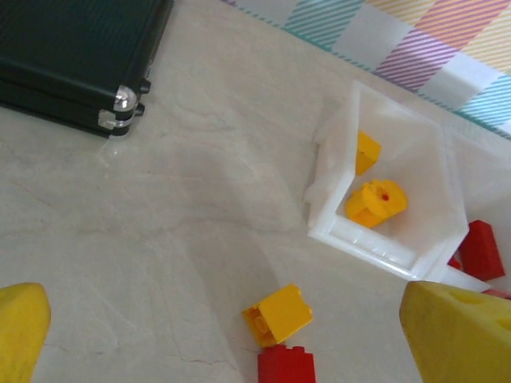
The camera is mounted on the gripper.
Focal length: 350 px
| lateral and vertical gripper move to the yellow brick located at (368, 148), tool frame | Right 0.171 metres, then down 0.084 metres |
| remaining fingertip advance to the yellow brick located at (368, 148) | 0.308 metres |
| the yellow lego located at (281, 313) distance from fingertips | 0.195 metres |
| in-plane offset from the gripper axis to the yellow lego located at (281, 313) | Right 0.045 metres, then down 0.144 metres |
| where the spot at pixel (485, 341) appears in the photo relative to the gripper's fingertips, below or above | Below |
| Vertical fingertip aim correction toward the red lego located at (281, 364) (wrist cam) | Down |
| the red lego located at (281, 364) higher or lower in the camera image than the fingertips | Lower |
